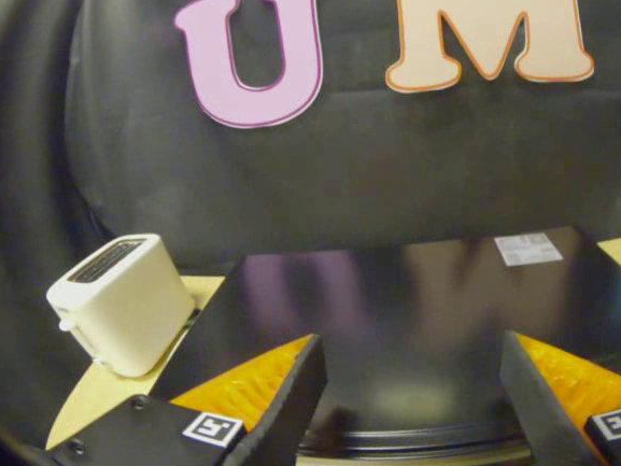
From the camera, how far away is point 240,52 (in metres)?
0.531

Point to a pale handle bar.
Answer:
(410,460)

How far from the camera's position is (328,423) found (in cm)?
15.0

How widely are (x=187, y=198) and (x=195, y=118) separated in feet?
0.606

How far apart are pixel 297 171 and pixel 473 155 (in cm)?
30.3

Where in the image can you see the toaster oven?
[410, 295]

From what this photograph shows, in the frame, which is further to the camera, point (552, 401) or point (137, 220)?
point (137, 220)

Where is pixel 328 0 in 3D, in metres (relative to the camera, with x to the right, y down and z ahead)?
(-0.003, -0.414, 0.445)

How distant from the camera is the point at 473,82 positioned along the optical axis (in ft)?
1.491

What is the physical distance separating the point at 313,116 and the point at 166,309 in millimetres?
420

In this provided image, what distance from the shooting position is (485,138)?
19.53 inches

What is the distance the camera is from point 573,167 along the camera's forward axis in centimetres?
47.7

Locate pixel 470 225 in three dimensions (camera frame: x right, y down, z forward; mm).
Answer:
(283, -13, 583)

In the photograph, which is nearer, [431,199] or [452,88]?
[452,88]

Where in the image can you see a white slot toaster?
[122, 301]

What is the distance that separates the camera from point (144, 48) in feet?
1.881

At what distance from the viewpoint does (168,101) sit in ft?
2.004

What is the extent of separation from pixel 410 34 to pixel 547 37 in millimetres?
224

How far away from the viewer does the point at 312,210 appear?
2.116ft

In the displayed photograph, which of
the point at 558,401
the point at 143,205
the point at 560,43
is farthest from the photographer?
the point at 143,205
